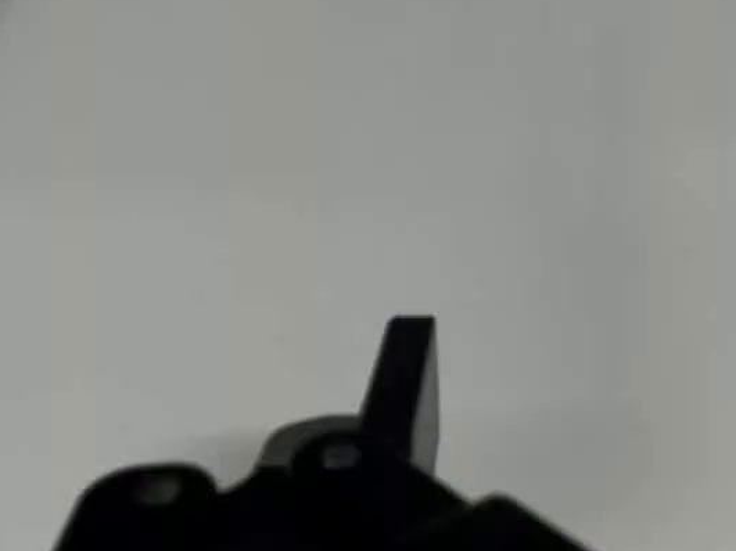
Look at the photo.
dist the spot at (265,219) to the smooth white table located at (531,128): 139mm.
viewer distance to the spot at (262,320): 512mm.
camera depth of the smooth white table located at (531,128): 505mm.
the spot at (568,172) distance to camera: 507mm.
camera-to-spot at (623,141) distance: 506mm.
